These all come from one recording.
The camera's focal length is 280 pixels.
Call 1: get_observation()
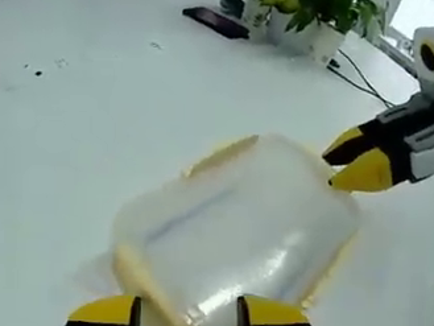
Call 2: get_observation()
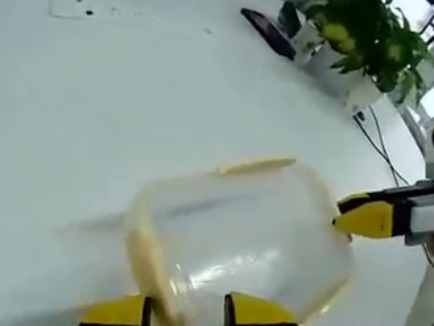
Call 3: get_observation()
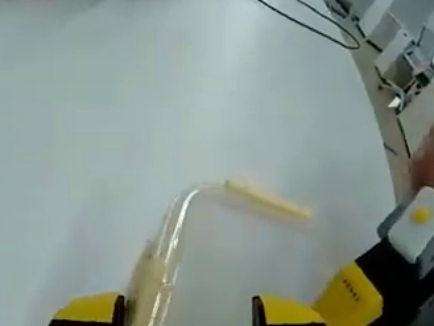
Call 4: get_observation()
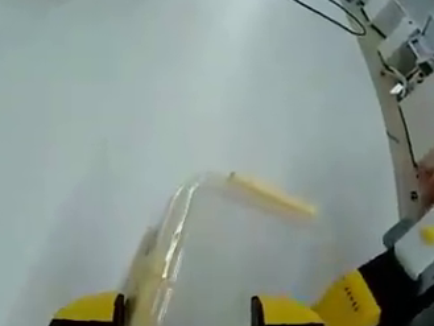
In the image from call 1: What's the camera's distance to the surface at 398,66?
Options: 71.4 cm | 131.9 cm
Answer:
131.9 cm
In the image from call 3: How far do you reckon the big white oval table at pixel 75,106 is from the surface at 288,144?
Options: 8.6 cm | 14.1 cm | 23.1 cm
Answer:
23.1 cm
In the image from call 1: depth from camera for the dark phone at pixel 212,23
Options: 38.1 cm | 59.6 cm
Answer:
59.6 cm
